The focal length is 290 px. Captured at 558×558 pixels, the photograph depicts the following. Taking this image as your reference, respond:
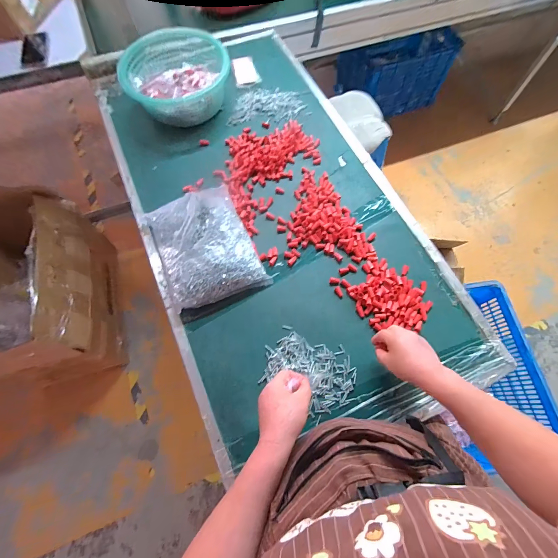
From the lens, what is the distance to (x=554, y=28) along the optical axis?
5.059 feet

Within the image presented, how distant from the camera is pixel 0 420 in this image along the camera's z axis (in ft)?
3.546

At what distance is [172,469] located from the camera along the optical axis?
1156mm

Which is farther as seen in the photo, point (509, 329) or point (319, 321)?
point (509, 329)

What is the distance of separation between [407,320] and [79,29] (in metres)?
1.407

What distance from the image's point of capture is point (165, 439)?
118.3 centimetres

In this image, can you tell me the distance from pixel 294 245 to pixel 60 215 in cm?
97.5

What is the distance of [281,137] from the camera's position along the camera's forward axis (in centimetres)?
80.1

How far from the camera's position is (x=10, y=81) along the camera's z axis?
3.086 ft

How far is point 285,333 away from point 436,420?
33.8 cm

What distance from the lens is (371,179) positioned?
29.08 inches

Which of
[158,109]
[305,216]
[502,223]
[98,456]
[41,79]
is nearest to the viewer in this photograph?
[305,216]

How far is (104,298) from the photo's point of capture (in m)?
1.256

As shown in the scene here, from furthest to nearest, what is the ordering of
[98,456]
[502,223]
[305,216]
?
[502,223] > [98,456] > [305,216]

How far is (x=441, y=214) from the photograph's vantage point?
1.657 m

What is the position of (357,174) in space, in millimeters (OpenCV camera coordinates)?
(204, -266, 749)

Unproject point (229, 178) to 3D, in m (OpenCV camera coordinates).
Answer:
(-0.123, -0.250, 0.746)

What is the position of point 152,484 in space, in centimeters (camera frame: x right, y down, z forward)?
(-50.5, 82.7, 111.2)

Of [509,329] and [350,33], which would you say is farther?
[350,33]

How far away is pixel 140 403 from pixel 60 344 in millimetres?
455

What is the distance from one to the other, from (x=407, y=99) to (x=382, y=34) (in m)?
0.416

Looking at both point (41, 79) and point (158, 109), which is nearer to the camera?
point (158, 109)

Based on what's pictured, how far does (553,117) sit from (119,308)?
8.591 feet
